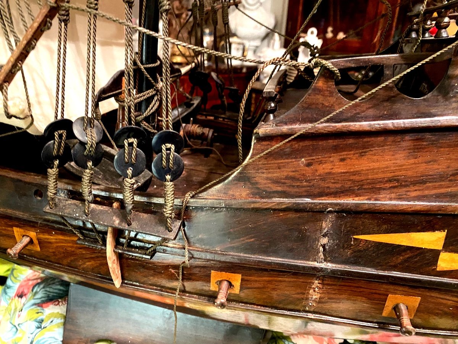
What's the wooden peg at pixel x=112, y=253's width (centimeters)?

1.0 centimeters

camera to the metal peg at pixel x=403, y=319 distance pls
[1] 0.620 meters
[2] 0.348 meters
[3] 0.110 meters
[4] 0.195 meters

2

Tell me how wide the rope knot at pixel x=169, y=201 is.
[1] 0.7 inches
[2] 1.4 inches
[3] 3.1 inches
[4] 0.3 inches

4

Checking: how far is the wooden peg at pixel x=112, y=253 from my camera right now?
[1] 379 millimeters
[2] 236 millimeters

1

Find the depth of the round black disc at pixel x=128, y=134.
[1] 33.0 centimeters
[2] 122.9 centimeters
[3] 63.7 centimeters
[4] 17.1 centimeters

1

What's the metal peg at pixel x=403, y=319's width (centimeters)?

1.0 centimeters

